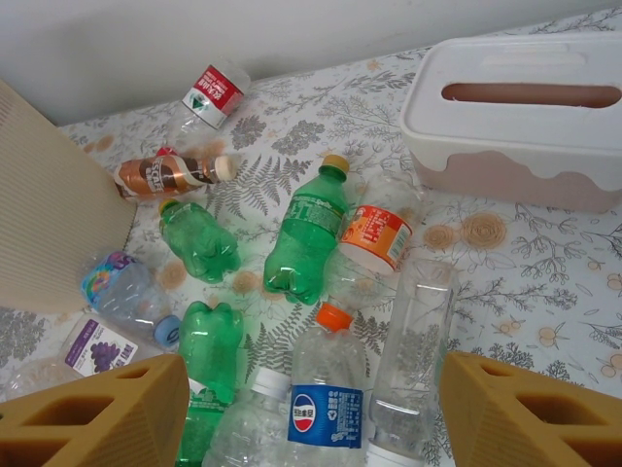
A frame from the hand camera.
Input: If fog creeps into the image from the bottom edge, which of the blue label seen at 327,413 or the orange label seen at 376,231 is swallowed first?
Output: the blue label
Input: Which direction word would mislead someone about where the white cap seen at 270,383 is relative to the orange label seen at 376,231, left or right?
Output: right
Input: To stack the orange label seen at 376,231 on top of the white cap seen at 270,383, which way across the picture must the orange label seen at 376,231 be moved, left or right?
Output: left
